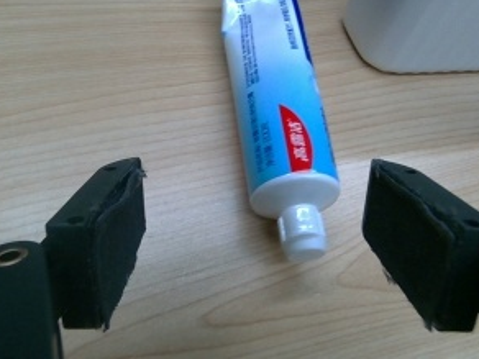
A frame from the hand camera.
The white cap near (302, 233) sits 13 centimetres from the camera.
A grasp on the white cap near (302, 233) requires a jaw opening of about 2 centimetres.
